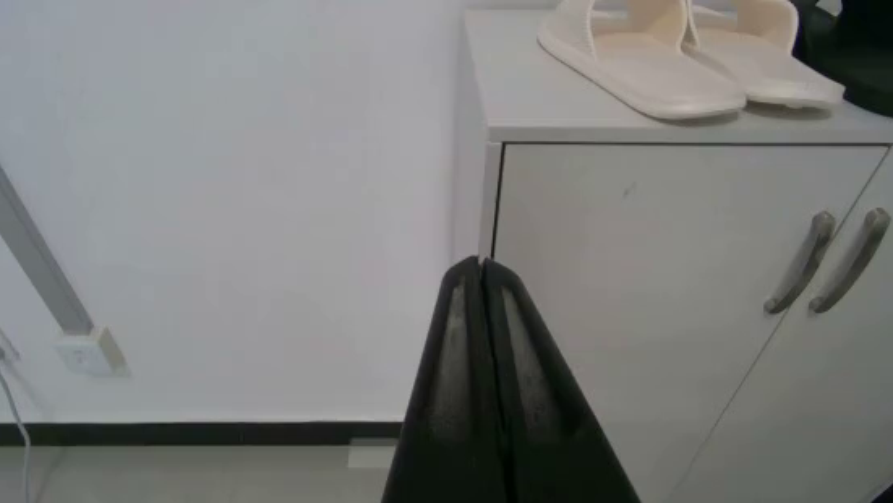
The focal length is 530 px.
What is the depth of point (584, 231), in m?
0.31
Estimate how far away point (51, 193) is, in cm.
54.1
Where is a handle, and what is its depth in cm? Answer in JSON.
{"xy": [877, 219], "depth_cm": 30.2}
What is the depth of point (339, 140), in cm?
51.5
